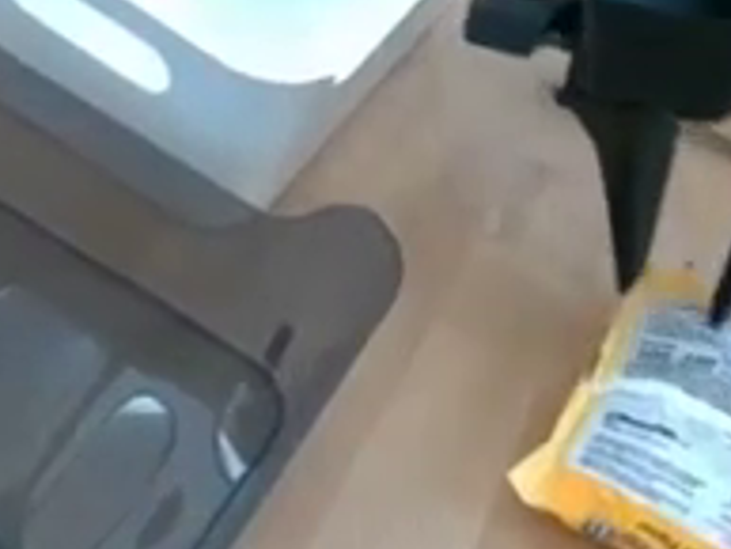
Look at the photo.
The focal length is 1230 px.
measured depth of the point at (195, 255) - 38.3 centimetres
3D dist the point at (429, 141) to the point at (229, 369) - 14.0 centimetres
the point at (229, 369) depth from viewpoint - 39.6 centimetres
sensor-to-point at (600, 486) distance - 38.0 centimetres
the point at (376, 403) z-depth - 40.7 centimetres
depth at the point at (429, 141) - 48.7 centimetres
